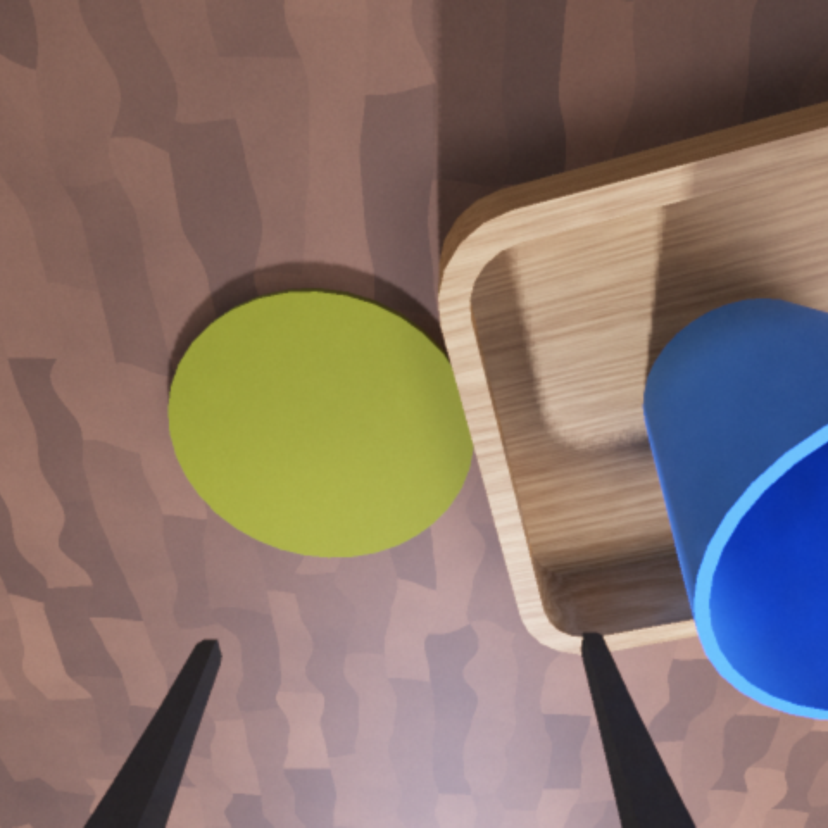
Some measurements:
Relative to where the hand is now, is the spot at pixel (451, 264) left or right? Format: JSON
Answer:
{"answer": "right"}
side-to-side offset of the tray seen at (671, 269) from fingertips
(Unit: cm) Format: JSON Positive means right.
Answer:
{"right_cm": 8}
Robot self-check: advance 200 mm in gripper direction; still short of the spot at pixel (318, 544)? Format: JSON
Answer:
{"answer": false}
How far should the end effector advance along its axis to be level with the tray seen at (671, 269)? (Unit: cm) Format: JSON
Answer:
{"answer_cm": 8}
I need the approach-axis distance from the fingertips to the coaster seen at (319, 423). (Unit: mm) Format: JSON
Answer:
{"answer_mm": 81}
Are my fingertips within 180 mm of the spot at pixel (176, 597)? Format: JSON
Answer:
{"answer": true}
